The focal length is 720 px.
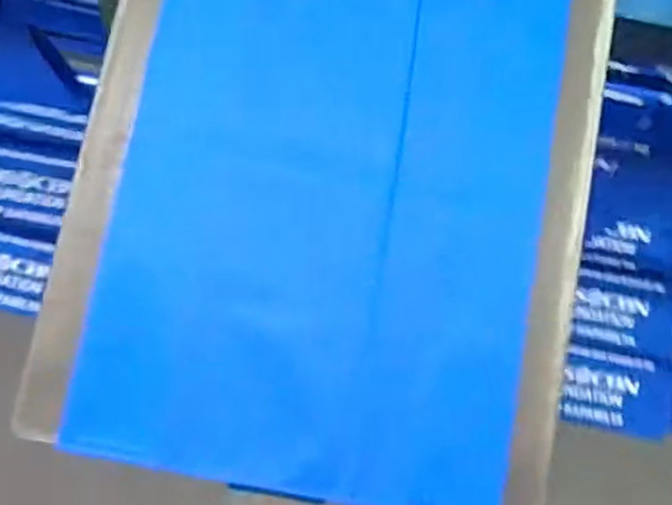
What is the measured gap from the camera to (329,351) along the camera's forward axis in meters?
0.547

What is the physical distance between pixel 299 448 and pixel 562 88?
360mm

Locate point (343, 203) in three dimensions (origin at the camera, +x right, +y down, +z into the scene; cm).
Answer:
(0.6, -3.7, 56.6)

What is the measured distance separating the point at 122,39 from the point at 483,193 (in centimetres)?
31.3

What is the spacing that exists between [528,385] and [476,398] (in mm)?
44

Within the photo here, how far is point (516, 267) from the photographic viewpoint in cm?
56.2

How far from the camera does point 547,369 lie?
1.840ft

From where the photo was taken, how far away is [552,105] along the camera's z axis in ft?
1.945

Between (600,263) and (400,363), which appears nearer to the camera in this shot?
(400,363)

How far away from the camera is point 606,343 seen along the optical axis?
1379 mm

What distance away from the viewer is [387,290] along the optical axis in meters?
0.557

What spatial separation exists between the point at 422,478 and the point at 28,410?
0.984 feet

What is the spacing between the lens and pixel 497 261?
56.3 cm

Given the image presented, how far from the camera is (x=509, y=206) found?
57.0 centimetres

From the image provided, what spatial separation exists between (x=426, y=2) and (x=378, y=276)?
9.09 inches

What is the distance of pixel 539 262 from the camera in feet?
1.862

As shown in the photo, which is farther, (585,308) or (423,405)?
(585,308)

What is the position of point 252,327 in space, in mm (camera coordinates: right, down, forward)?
(-63, 58, 548)

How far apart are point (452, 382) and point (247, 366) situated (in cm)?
15.9

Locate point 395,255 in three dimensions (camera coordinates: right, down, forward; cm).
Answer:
(4.7, 0.4, 56.3)
